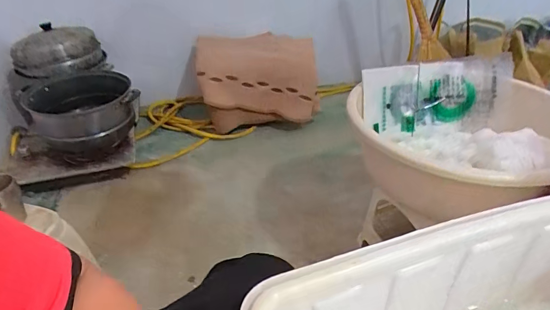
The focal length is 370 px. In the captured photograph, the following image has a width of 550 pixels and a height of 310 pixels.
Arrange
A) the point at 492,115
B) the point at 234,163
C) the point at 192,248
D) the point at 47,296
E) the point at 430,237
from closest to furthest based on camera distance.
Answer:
1. the point at 47,296
2. the point at 430,237
3. the point at 492,115
4. the point at 192,248
5. the point at 234,163

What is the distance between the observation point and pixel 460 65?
90.9 cm

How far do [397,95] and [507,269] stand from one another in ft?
1.580

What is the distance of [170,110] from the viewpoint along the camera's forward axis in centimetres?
192.1

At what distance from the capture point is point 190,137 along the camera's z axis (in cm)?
164.9

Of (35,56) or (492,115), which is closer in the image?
(492,115)

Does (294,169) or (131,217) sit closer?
(131,217)

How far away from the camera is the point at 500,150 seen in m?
0.638

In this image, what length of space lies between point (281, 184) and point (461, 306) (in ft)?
2.386

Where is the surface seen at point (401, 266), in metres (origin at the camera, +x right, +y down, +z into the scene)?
(0.153, 0.134, 0.449)

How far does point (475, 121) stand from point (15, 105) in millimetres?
1501

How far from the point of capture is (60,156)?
1.288 metres

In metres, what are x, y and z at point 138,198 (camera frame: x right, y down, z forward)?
(-0.475, 0.149, 1.293)

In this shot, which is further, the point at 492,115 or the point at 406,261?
the point at 492,115

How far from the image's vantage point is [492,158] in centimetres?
64.5

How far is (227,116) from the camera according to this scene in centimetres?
160.7

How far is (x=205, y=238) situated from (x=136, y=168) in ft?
1.302

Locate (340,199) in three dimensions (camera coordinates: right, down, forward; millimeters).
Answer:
(215, 145, 1234)

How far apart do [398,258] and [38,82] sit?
134.8cm

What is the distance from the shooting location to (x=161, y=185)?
135.8 cm

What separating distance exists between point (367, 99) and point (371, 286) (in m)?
0.508

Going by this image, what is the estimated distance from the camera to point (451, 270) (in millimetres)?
492

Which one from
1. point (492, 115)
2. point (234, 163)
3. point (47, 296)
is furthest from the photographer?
point (234, 163)
